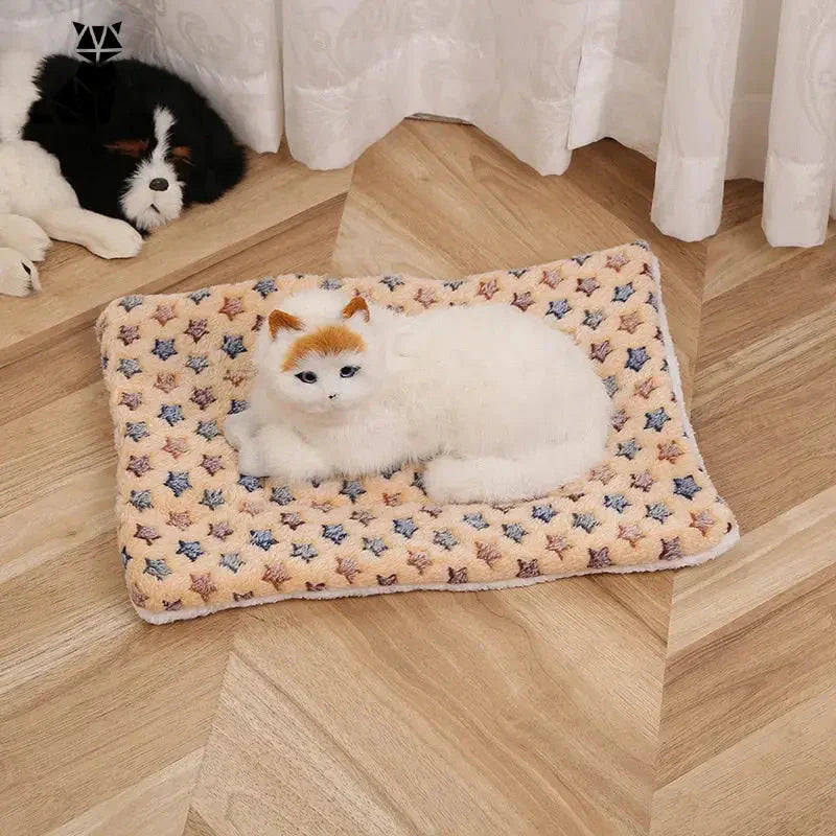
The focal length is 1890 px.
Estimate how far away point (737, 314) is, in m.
1.712
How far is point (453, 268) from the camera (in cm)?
174.5
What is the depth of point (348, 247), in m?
1.761
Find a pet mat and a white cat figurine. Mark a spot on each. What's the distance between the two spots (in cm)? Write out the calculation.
Pet mat: at (389, 513), depth ≈ 151.6 cm
White cat figurine: at (419, 399), depth ≈ 148.9 cm
Offset in the image plane ≈ 9.4 cm
Depth offset = 151.6 - 148.9 = 2.7 cm
Straight-line distance = sqrt(offset in the image plane^2 + depth offset^2) = sqrt(9.4^2 + 2.7^2) = 9.8 cm
